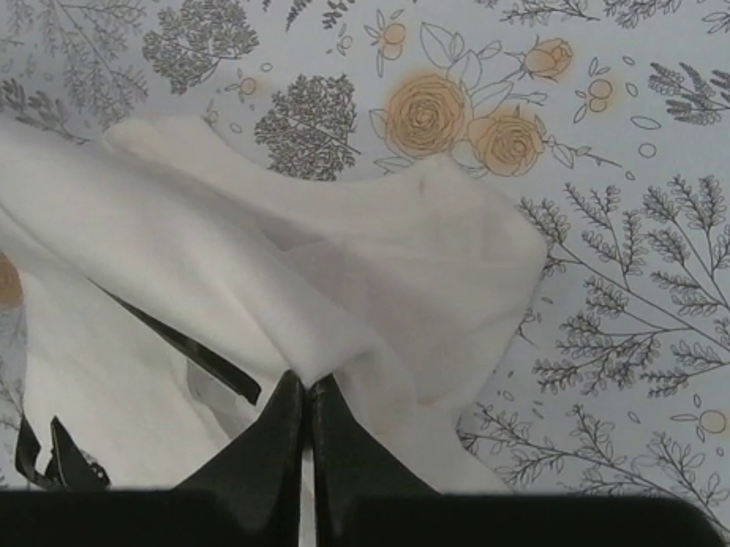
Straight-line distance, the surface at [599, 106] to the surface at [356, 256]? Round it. Approx. 12 centimetres
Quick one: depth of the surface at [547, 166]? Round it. Approx. 28 centimetres
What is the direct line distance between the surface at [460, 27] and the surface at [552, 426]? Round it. Approx. 18 centimetres
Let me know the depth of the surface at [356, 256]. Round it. Approx. 29 centimetres
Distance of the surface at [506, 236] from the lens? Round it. Approx. 28 centimetres
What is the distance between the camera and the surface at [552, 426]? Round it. Approx. 27 centimetres
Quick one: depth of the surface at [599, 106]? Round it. Approx. 27 centimetres
